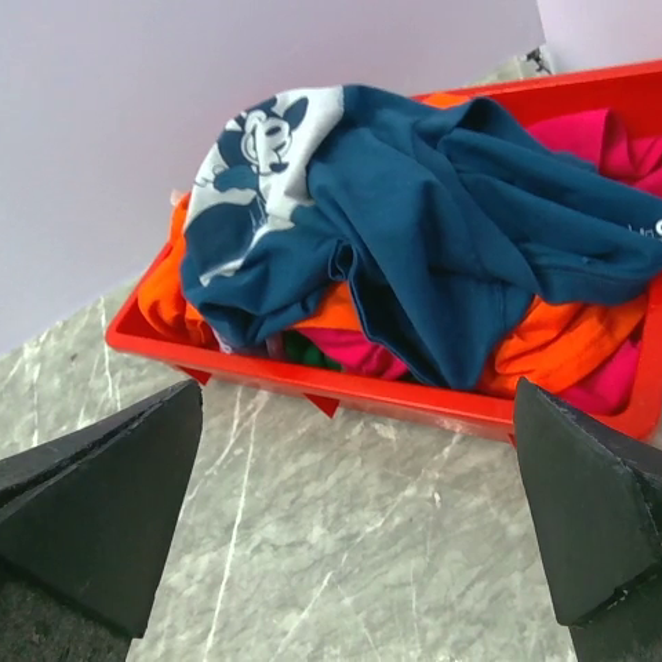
[INFO] the orange shirt @ x=570, y=338 depth along approach from the fingertips: 11.4 cm
[INFO] the red crate @ x=390, y=393 left-right offset from the jaws: 1.4 cm right
[INFO] the navy shirt @ x=446, y=207 side-to-side offset from the jaws: 4.3 cm right
[INFO] the orange shirt @ x=570, y=338 side relative to gripper (left/right): right
[INFO] measured fingertip distance to the pink shirt @ x=597, y=138: 34.2 cm
[INFO] jaw tips to the red crate @ x=390, y=393 forward along the tool axis: 8.9 cm
